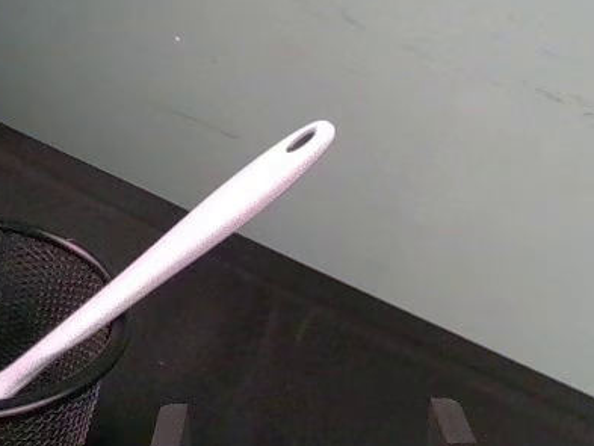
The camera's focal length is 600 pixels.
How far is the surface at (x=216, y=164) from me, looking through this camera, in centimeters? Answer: ~77.2 cm
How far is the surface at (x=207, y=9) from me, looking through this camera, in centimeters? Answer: ~69.6 cm
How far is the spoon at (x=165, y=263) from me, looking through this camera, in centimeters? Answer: ~18.5 cm
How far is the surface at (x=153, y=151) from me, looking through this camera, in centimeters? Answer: ~78.8 cm
